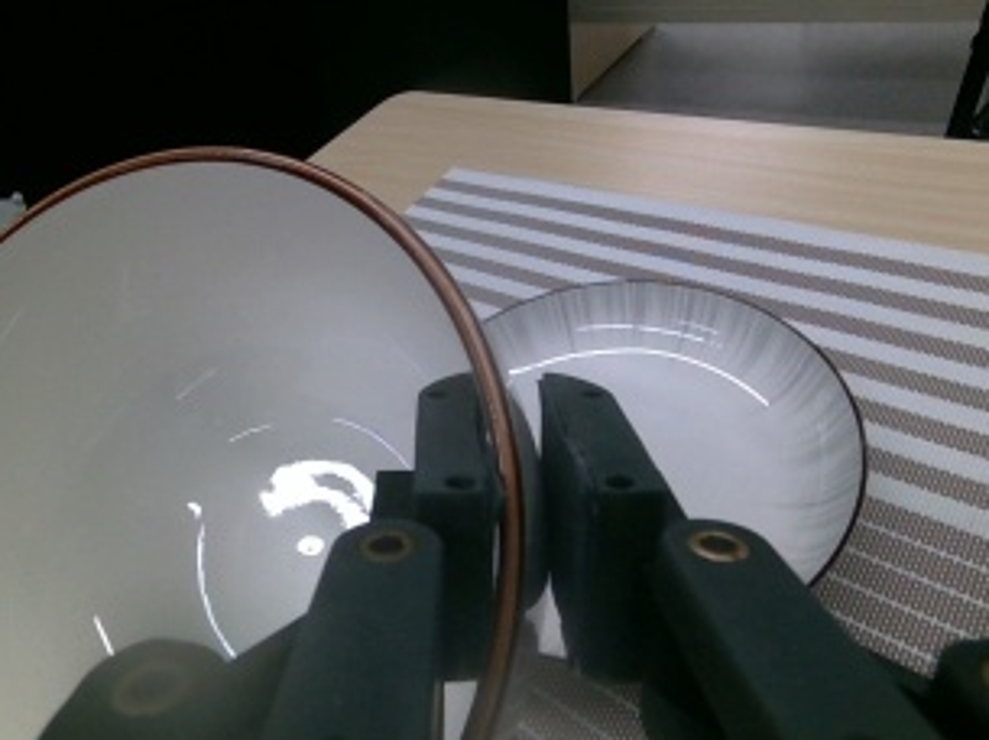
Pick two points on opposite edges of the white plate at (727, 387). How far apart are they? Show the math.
Physical size ~ 16.3 cm
Opposite edges: (524, 302), (863, 488)
Size in pixels = sqrt((863 - 524)**2 + (488 - 302)**2) = 387 px
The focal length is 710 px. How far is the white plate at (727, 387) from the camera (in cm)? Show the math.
Depth = focal length * physical size / size in pixels = 710 * 16.3 / 387 = 29.9 cm
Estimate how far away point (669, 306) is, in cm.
31.9
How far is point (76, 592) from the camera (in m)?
0.17
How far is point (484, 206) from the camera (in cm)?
46.7
